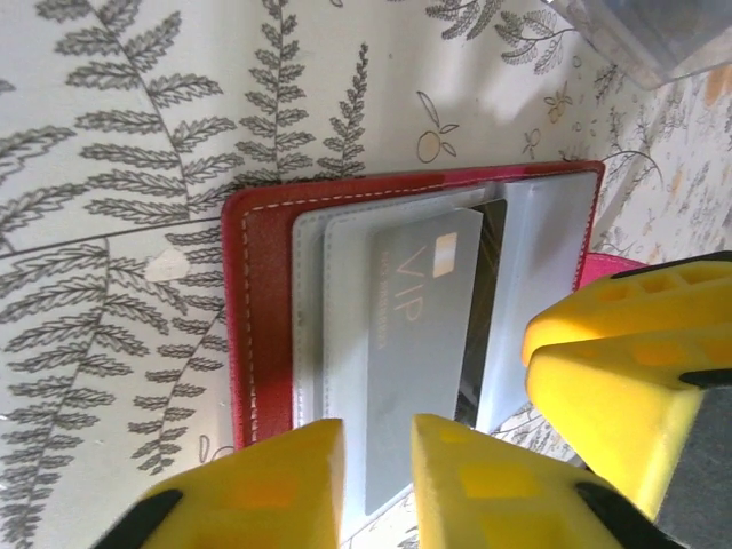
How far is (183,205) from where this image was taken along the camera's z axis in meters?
0.075

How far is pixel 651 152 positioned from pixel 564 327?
15.1 centimetres

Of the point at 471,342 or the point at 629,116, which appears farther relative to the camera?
the point at 629,116

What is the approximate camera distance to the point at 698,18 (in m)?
0.150

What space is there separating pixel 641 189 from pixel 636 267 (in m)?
0.055

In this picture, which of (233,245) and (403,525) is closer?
(233,245)

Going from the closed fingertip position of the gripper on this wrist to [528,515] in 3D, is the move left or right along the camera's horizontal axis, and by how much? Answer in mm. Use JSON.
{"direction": "right", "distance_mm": 19}

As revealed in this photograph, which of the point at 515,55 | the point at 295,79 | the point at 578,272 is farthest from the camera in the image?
the point at 578,272

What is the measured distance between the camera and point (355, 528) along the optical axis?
13.0cm

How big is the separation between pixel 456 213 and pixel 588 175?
0.077m

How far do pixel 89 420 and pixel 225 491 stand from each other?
1.16 inches

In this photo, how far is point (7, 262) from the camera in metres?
0.061

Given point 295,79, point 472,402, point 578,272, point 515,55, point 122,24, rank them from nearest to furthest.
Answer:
point 122,24
point 295,79
point 515,55
point 472,402
point 578,272

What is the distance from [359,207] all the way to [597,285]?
90mm

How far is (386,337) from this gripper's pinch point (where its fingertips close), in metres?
0.025

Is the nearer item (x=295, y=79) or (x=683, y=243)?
(x=295, y=79)

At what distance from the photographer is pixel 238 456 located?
0.241 feet

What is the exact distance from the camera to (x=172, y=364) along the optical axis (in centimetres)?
8.3

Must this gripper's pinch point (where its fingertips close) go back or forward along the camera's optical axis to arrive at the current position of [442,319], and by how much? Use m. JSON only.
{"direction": "forward", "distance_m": 0.030}

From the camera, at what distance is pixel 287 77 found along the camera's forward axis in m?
0.081

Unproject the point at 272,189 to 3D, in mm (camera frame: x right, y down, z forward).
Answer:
(-18, -16, 83)

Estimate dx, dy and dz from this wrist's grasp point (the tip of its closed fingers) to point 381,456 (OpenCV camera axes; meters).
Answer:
(0.001, 0.017, 0.032)

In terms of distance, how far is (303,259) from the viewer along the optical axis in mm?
88

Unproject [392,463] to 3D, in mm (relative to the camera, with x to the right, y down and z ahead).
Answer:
(7, 55, 130)

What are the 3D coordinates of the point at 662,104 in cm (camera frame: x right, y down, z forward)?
(14.2, -8.3, 21.4)

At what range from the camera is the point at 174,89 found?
0.226 feet

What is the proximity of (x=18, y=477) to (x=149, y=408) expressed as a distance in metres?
0.021
